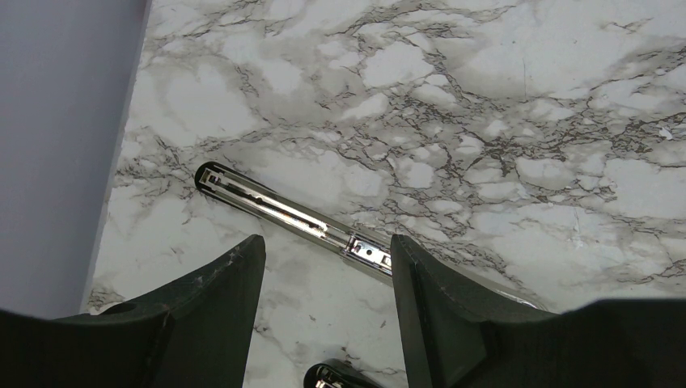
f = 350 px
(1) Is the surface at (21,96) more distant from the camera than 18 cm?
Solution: Yep
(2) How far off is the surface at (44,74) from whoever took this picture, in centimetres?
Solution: Roughly 31.6 cm
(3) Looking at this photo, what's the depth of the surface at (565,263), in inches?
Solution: Roughly 9.5 in
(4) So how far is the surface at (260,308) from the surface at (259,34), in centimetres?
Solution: Roughly 25.1 cm
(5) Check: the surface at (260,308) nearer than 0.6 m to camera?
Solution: Yep
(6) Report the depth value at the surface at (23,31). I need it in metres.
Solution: Roughly 0.300 m
